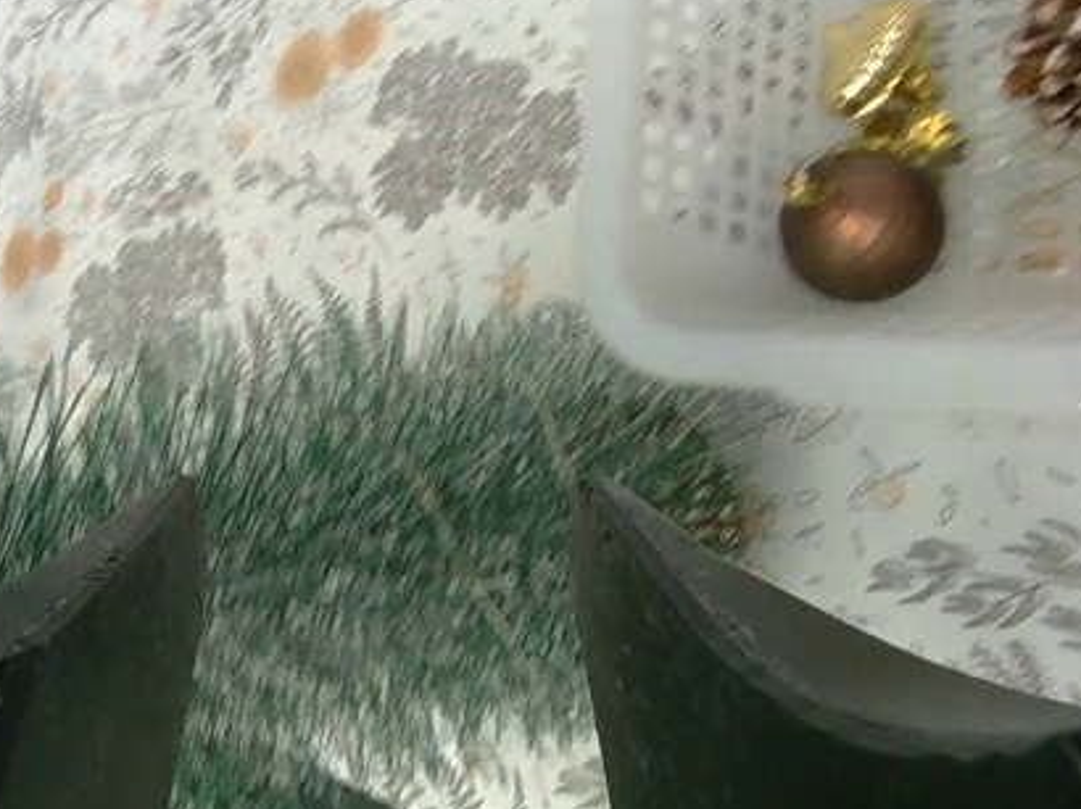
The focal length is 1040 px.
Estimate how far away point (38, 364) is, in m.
0.675
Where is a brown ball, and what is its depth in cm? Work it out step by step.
Position in the image: (860, 214)
Endpoints: (863, 148), (863, 301)
Size in pixels = 301 - 148 = 153 px
Real size ~ 4.5 cm
Depth = focal length * real size / size in pixels = 1040 * 4.5 / 153 = 30.6 cm
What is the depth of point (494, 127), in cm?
45.3
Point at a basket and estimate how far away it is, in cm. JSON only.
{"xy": [1053, 309], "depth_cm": 30.3}
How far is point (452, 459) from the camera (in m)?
0.253
